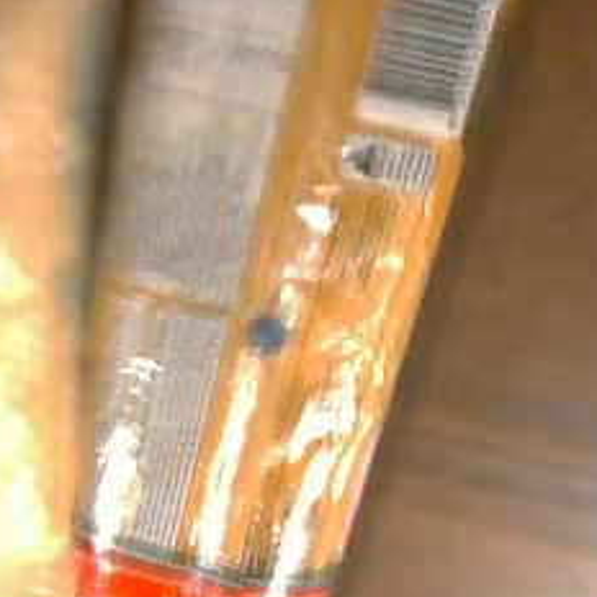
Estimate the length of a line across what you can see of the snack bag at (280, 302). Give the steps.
Actual size ≈ 8.4 cm
Edge pixels: (103, 250), (404, 339)
Size in the image = √((404 − 103)² + (339 − 250)²) = 314 px
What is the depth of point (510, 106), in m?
0.22
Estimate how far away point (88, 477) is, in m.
0.24
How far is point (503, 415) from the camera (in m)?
0.25
